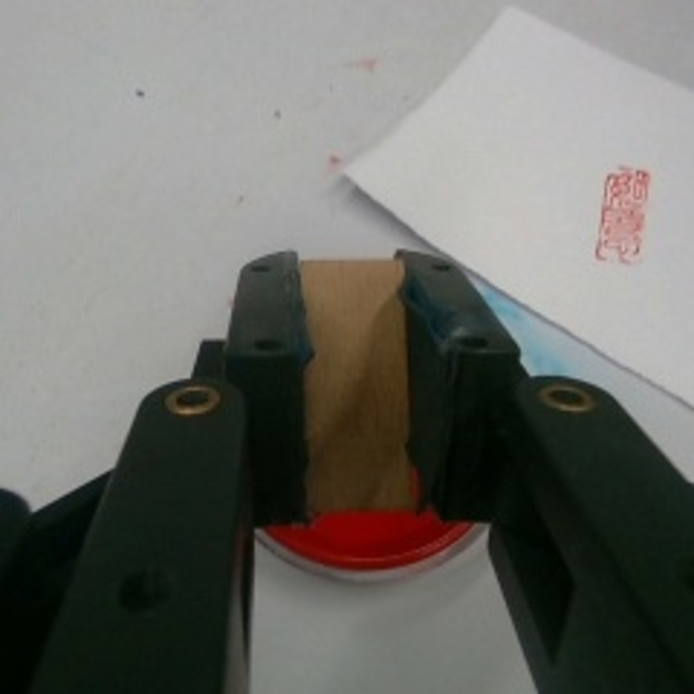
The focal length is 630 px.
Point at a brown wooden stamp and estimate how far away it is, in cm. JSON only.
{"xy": [357, 383], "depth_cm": 9.8}
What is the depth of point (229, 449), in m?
0.07
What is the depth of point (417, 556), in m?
0.14
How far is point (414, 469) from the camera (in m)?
0.10
